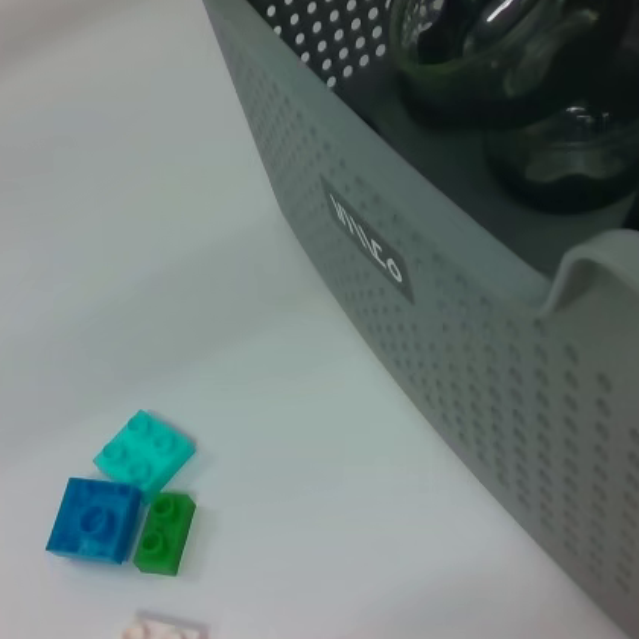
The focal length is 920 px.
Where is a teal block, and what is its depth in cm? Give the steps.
Pixel: (145, 451)
Edge pixels: (120, 482), (173, 424)
Size in pixels = sqrt((173 - 120)^2 + (482 - 424)^2) = 79 px
Physical size ≈ 3.2 cm
Distance from the camera = focal length * physical size / size in pixels = 920 * 3.2 / 79 = 37.3 cm
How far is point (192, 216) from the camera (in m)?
0.484
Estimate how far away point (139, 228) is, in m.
0.490
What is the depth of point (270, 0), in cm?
43.0
